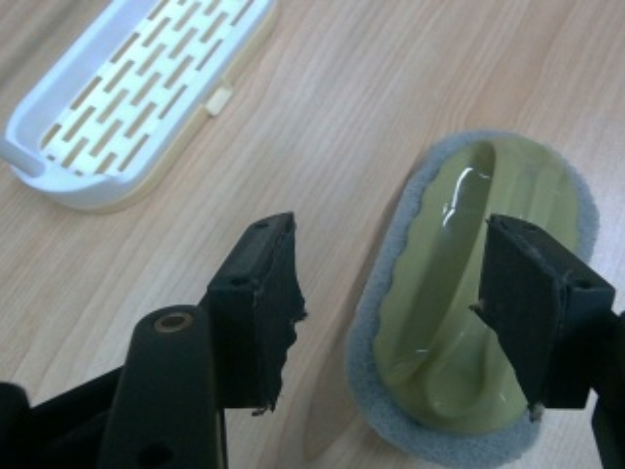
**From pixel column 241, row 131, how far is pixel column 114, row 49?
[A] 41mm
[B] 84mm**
B

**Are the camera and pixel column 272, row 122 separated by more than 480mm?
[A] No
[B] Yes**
A

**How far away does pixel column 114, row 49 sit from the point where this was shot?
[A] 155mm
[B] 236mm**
B

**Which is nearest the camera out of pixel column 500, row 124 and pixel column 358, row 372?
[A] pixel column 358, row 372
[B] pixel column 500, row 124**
A

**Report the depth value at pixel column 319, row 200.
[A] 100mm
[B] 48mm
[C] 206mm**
C

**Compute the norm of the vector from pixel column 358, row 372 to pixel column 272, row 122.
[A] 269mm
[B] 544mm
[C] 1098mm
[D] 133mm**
D

